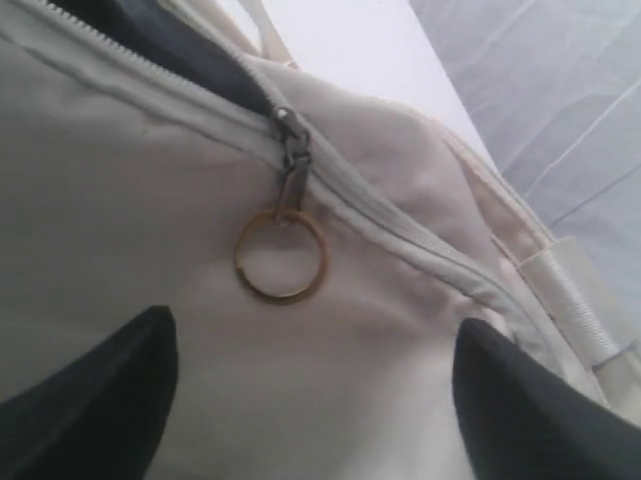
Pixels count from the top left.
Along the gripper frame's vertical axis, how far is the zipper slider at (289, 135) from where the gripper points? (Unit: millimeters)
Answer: 46 up
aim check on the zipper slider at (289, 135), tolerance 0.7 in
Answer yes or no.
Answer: no
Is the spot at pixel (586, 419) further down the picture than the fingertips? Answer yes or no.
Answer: yes
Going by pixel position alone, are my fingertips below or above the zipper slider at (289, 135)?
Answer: below
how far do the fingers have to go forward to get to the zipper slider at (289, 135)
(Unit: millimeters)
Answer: 35
